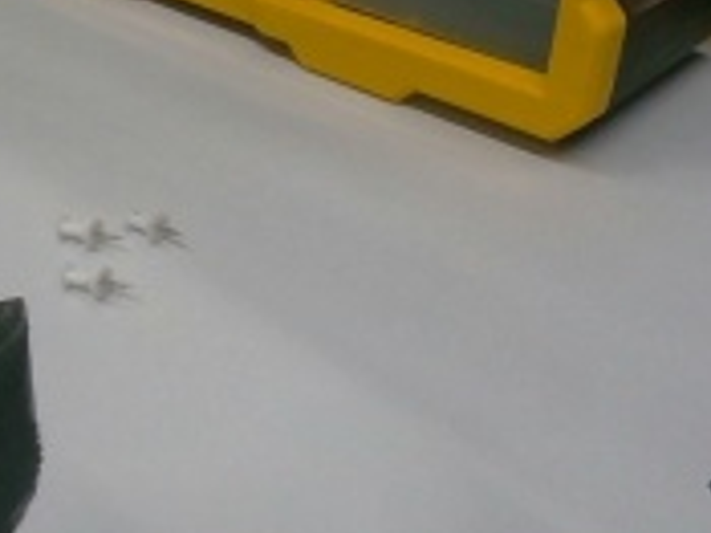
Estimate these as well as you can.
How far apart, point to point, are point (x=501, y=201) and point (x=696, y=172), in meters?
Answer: 0.075 m
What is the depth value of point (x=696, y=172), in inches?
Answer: 12.4 in
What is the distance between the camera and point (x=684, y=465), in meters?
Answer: 0.202 m
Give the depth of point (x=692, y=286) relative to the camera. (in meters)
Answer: 0.260 m
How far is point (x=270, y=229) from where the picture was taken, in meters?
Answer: 0.274 m
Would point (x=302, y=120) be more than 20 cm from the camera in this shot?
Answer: yes
